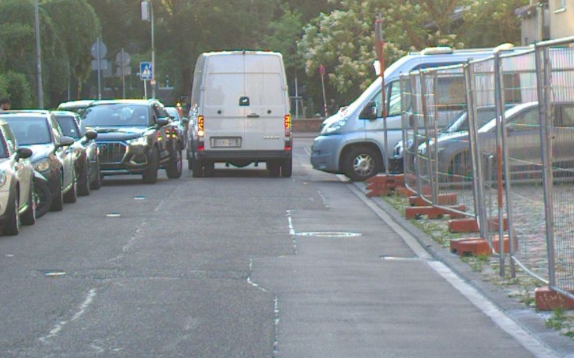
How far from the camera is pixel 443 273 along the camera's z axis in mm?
22287

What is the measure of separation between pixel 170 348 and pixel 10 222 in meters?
10.7

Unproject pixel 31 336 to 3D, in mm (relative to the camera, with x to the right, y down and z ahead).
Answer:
(-1680, 1028, 15608)

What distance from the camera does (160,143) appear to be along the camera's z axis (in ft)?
145

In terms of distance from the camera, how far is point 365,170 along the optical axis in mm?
46264

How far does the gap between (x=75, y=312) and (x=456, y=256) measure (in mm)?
7986

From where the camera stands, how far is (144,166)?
44189 millimetres

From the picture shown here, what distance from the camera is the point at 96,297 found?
19.0 meters

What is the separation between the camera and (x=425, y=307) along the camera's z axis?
1842 centimetres

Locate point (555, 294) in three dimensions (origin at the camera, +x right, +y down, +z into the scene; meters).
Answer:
(2.20, 0.94, 19.41)

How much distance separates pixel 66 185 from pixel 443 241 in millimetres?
7425

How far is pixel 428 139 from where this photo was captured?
3832 centimetres

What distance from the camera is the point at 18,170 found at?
28220 mm

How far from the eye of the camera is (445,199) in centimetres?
3498

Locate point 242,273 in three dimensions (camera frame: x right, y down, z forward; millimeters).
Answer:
(-411, 873, 22037)
